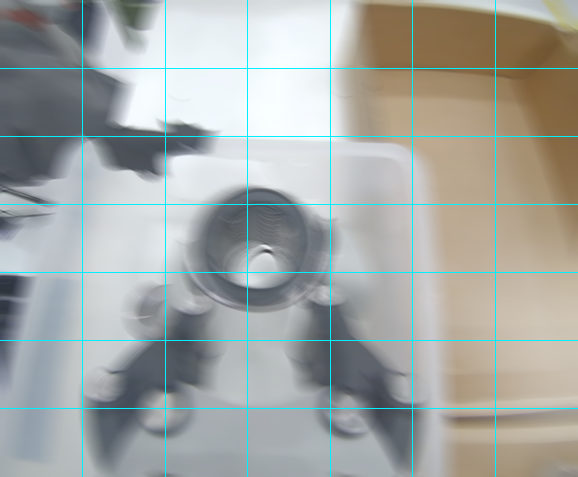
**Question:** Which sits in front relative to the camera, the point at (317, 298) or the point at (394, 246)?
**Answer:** the point at (317, 298)

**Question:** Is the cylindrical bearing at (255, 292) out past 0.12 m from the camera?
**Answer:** nope

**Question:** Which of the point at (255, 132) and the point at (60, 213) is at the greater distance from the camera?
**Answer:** the point at (255, 132)

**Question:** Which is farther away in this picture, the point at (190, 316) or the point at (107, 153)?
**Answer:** the point at (107, 153)

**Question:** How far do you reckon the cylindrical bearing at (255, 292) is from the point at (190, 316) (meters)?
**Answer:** about 0.026 m

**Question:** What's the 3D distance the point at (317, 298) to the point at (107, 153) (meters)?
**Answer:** about 0.145 m

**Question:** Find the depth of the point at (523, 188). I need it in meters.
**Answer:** about 0.240 m

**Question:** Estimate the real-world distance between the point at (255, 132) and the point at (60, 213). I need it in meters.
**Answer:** about 0.186 m

